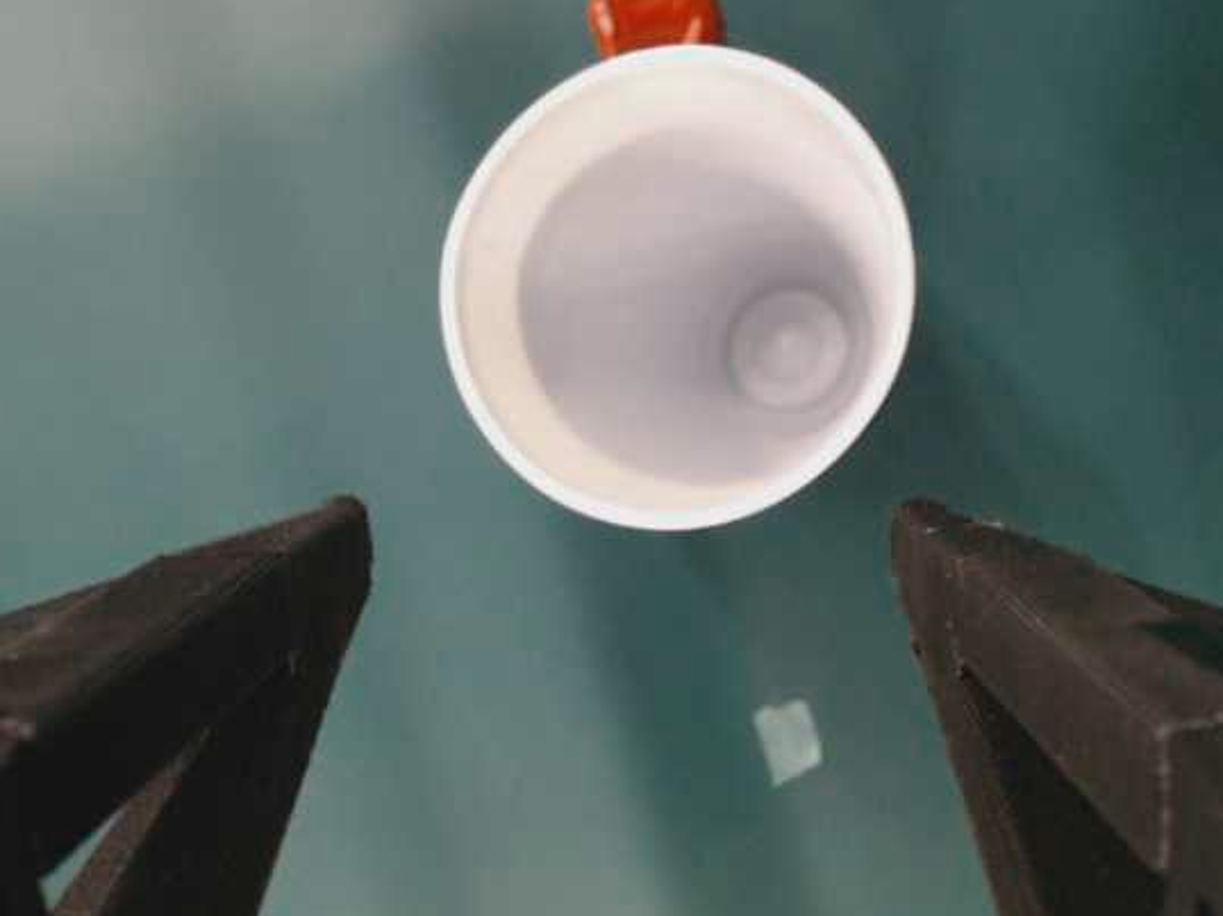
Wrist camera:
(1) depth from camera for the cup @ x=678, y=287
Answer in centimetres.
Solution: That's 28.7 centimetres.
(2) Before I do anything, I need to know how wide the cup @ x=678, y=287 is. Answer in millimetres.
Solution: Maybe 79 millimetres.
